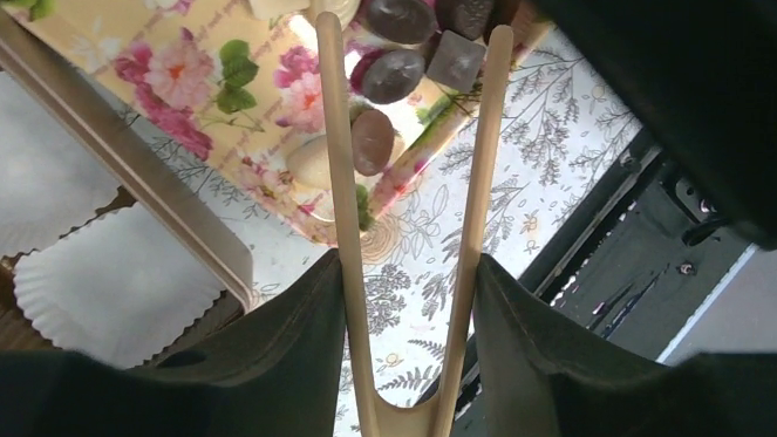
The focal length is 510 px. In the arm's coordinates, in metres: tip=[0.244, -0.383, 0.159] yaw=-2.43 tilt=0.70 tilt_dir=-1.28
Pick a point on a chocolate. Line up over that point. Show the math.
Chocolate: at (397, 13)
Going straight down, the gripper lands at: (335, 174)
Offset right in the picture ≈ 0.032 m
Offset up in the picture ≈ 0.082 m
Picture right, in the arm's axes = (cos(yaw), sin(yaw)) = (cos(-2.43), sin(-2.43)) = (-0.757, -0.653)
Picture up, in the arm's axes = (-sin(yaw), cos(yaw)) = (0.653, -0.757)
Move = offset right × picture right + offset up × picture up = 0.032 × (-0.757, -0.653) + 0.082 × (0.653, -0.757) = (0.029, -0.083) m
Target = tip + move = (0.244, -0.383) + (0.029, -0.083) = (0.273, -0.466) m
Distance to move = √(0.029² + (-0.083)²) = 0.088 m
Lined up to begin with (within 0.02 m)? 0.088 ≥ 0.02, so no
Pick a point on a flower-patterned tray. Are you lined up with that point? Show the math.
Flower-patterned tray: at (136, 5)
Going straight down, the gripper lands at: (335, 174)
Offset right in the picture ≈ -0.089 m
Offset up in the picture ≈ 0.083 m
Picture right, in the arm's axes = (cos(yaw), sin(yaw)) = (cos(-2.43), sin(-2.43)) = (-0.757, -0.653)
Picture up, in the arm's axes = (-sin(yaw), cos(yaw)) = (0.653, -0.757)
Move = offset right × picture right + offset up × picture up = -0.089 × (-0.757, -0.653) + 0.083 × (0.653, -0.757) = (0.122, -0.005) m
Target = tip + move = (0.244, -0.383) + (0.122, -0.005) = (0.366, -0.388) m
Distance to move = √(0.122² + (-0.005)²) = 0.122 m
Lined up (within 0.02 m)? 0.122 ≥ 0.02, so no
